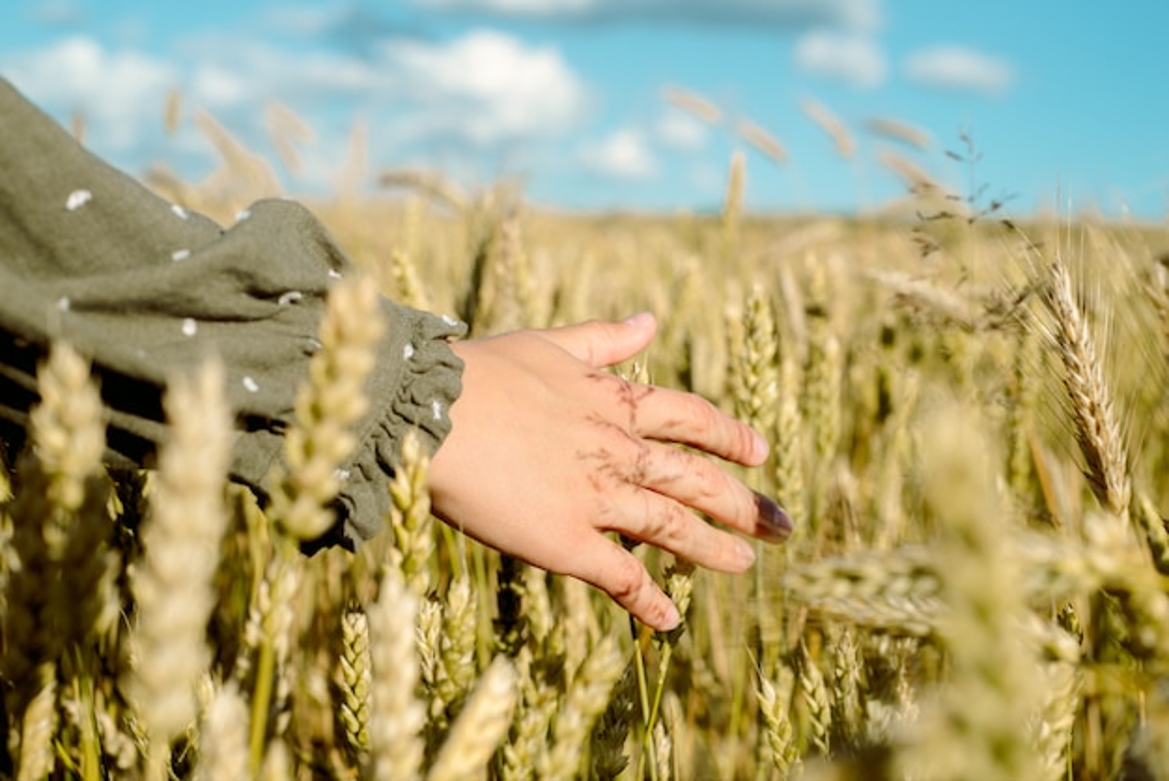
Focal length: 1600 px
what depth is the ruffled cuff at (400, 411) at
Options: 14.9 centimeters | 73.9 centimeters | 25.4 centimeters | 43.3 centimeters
73.9 centimeters
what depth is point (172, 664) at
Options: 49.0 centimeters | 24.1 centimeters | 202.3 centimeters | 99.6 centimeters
49.0 centimeters
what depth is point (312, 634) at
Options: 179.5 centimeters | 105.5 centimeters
105.5 centimeters
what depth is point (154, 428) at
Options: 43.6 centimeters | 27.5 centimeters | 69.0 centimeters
69.0 centimeters
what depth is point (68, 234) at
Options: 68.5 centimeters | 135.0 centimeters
68.5 centimeters
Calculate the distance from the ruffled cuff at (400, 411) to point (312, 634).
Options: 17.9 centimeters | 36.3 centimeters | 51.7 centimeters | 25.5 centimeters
36.3 centimeters
